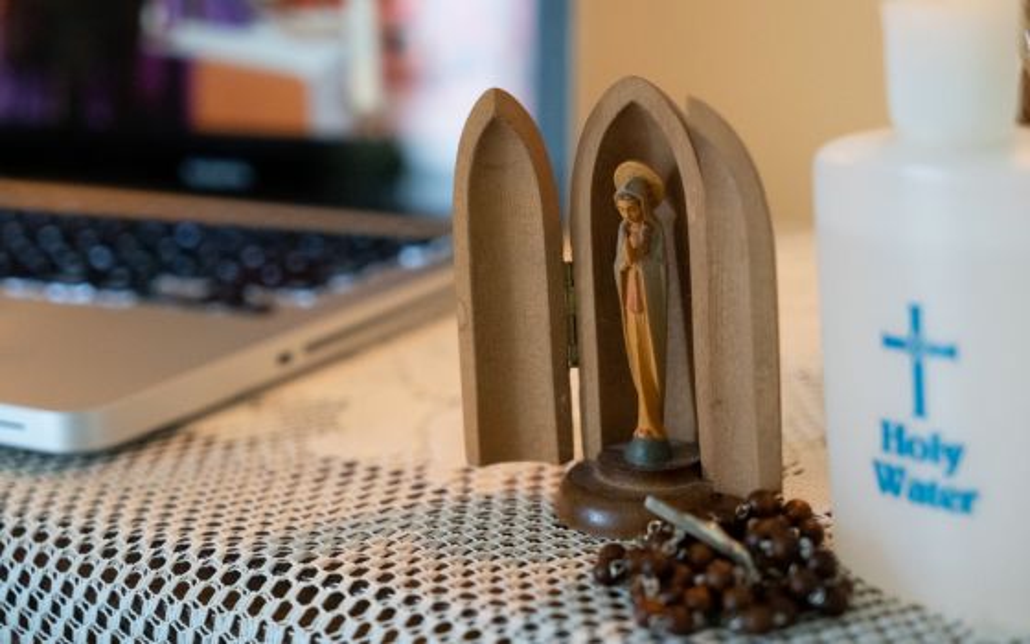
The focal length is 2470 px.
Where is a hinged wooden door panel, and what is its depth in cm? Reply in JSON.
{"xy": [736, 317], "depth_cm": 55.8}
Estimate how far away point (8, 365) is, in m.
0.70
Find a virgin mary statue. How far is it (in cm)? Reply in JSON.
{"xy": [644, 308], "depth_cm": 56.8}
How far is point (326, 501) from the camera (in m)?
0.62
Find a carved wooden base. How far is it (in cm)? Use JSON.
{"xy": [628, 490], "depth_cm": 57.6}
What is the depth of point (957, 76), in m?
0.51
